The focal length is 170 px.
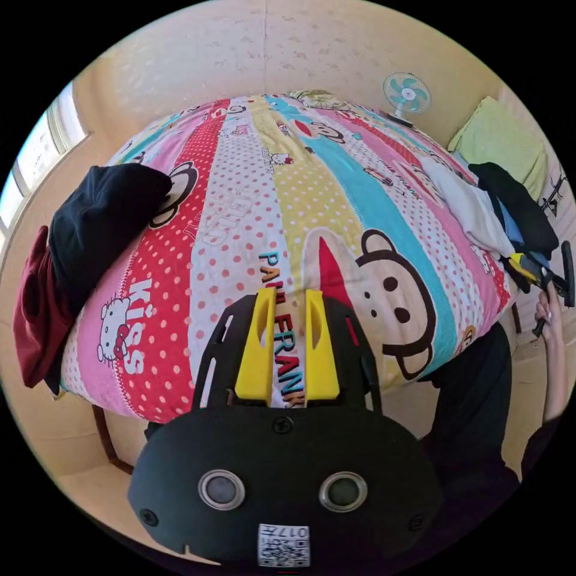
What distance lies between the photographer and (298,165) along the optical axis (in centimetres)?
27.4

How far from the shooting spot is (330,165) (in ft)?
0.944

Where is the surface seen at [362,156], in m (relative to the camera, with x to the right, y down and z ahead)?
(0.197, -0.369, 0.342)

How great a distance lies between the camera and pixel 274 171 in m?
0.258

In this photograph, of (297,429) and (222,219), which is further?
(222,219)

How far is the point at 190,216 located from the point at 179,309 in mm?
144

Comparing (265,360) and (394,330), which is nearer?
(265,360)

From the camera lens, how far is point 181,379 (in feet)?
0.434

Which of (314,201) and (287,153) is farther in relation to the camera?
(287,153)

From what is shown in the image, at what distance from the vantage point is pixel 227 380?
0.211 feet

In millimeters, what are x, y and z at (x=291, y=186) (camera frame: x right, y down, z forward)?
(4, -173, 242)

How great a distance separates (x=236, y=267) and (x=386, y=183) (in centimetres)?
36.9

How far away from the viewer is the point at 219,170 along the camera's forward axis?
10.14 inches

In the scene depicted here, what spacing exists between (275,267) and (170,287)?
0.396 ft

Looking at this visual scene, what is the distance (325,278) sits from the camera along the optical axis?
17.7cm

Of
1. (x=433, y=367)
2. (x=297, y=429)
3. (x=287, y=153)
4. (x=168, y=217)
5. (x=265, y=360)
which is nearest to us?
(x=297, y=429)

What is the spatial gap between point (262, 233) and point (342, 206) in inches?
5.24

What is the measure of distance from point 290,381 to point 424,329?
0.171 meters

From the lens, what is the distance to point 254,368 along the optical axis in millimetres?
71

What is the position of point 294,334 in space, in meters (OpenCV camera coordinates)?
(0.004, 0.039, 0.157)

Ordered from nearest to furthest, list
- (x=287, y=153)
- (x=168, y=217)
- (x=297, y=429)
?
(x=297, y=429) < (x=168, y=217) < (x=287, y=153)

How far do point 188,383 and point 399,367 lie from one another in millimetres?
220

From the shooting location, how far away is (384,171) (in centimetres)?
32.1
